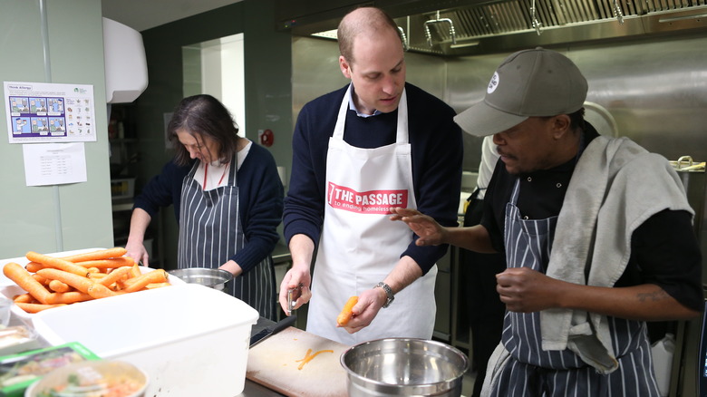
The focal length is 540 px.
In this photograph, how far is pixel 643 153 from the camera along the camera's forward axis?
4.17ft

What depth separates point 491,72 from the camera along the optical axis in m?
3.94

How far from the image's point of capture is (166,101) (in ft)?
16.5

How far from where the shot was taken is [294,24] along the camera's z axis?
3645 millimetres

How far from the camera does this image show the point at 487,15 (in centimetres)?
366

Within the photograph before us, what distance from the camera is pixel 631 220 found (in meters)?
1.21

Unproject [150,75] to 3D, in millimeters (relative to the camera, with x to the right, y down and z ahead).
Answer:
(-1934, -1173, 5195)

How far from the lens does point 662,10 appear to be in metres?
3.02

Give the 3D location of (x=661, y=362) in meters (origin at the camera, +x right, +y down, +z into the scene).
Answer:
(1.52, 0.81, 2.68)

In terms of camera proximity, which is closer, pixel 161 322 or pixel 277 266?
pixel 161 322

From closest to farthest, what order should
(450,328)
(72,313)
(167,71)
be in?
1. (72,313)
2. (450,328)
3. (167,71)

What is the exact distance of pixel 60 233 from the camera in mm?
2484

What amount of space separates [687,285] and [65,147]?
242 centimetres

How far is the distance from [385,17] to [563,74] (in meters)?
0.57

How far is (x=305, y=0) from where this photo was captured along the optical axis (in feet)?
11.6

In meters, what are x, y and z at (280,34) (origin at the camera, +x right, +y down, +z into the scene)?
(-0.52, -1.16, 3.85)

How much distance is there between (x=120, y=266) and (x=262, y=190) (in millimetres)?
983

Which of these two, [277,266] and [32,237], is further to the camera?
[277,266]

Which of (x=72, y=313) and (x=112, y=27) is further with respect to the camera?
(x=112, y=27)

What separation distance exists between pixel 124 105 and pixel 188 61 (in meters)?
1.13

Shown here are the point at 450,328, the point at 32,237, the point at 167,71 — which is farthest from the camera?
the point at 167,71

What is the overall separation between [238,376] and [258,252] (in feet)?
3.82

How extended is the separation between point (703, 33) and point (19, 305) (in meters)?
3.49
